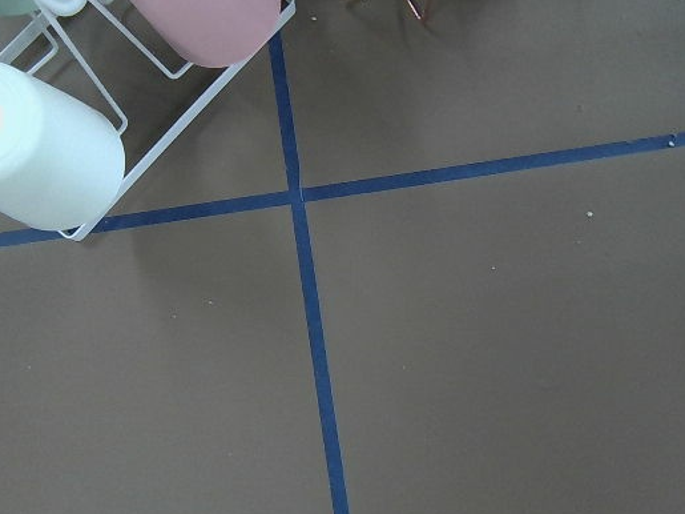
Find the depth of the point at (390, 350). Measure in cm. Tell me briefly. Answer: In this image, the depth of the point at (390, 350) is roughly 41.4 cm.
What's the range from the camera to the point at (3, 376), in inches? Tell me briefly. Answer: The point at (3, 376) is at a depth of 16.2 in.
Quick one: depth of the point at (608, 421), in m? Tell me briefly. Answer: The point at (608, 421) lies at roughly 0.409 m from the camera.
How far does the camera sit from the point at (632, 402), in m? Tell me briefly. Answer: Relative to the camera, the point at (632, 402) sits at a depth of 0.410 m.
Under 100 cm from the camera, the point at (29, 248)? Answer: yes
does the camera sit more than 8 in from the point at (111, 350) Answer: yes
